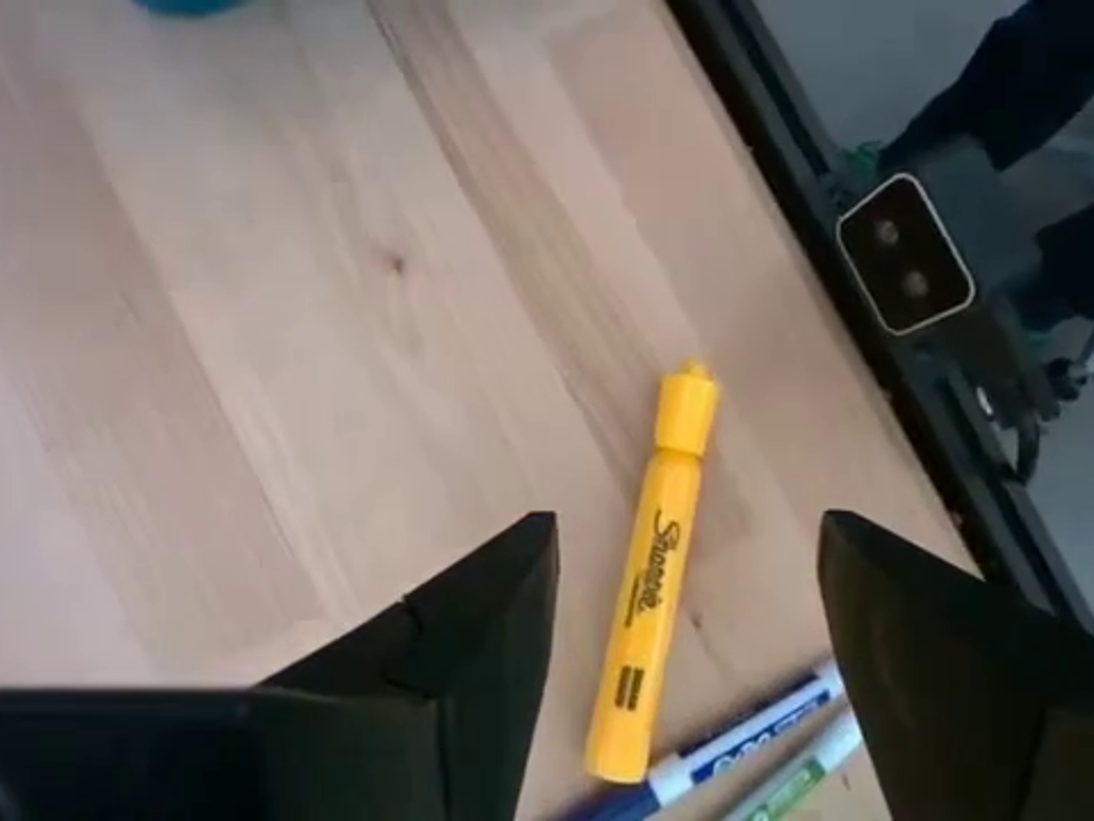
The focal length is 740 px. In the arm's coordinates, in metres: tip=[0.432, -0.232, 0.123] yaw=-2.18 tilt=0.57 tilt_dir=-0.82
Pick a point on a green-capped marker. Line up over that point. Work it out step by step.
Green-capped marker: pixel (792, 783)
Spot straight below the gripper: (607, 561)
Gap right in the image ≈ 0.057 m
Gap up in the image ≈ -0.066 m
Image right, in the arm's axes = (cos(yaw), sin(yaw)) = (cos(-2.18), sin(-2.18)) = (-0.572, -0.820)
Image up, in the arm's axes = (-sin(yaw), cos(yaw)) = (0.820, -0.572)
Move = gap right * image right + gap up * image up = 0.057 * (-0.572, -0.820) + (-0.066) * (0.820, -0.572) = (-0.087, -0.009) m
New position = tip + move = (0.432, -0.232) + (-0.087, -0.009) = (0.345, -0.241) m
Length of the move = sqrt((-0.087)^2 + (-0.009)^2) = 0.087 m
Lined up before moving (within 0.02 m)? 0.087 >= 0.02, so no
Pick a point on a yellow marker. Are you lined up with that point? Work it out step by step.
Yellow marker: pixel (657, 578)
Spot straight below the gripper: (607, 561)
Gap right in the image ≈ 0.013 m
Gap up in the image ≈ -0.005 m
Image right, in the arm's axes = (cos(yaw), sin(yaw)) = (cos(-2.18), sin(-2.18)) = (-0.572, -0.820)
Image up, in the arm's axes = (-sin(yaw), cos(yaw)) = (0.820, -0.572)
Move = gap right * image right + gap up * image up = 0.013 * (-0.572, -0.820) + (-0.005) * (0.820, -0.572) = (-0.012, -0.008) m
New position = tip + move = (0.432, -0.232) + (-0.012, -0.008) = (0.420, -0.240) m
Length of the move = sqrt((-0.012)^2 + (-0.008)^2) = 0.014 m
Lined up (within 0.02 m)? 0.014 < 0.02, so yes
